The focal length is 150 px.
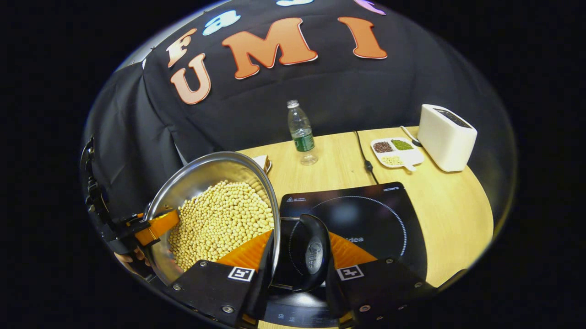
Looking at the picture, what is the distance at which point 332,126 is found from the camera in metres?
0.649

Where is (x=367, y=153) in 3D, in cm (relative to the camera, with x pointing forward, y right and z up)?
(43.8, 24.0, 5.5)

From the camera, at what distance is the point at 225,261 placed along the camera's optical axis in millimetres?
73

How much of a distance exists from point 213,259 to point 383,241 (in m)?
0.249

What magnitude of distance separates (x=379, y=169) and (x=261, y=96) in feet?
1.844

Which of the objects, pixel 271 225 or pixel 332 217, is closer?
pixel 271 225

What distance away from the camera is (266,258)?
0.279 ft

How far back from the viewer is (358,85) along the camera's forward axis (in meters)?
0.473

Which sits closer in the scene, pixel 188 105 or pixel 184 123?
pixel 188 105

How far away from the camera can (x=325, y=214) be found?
25.2cm

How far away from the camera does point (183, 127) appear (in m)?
0.682

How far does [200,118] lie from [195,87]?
20.5 cm

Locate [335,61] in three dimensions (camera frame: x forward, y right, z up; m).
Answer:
(0.406, 0.159, 0.469)

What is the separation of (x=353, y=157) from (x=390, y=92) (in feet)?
1.364

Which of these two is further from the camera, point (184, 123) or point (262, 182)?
point (184, 123)

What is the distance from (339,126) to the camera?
2.117 ft

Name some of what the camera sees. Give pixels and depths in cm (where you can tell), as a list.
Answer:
- wooden table (448,205)
- white toaster (446,137)
- water bottle (300,133)
- black induction cooktop (366,220): 21.3 cm

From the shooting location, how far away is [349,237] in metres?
0.197
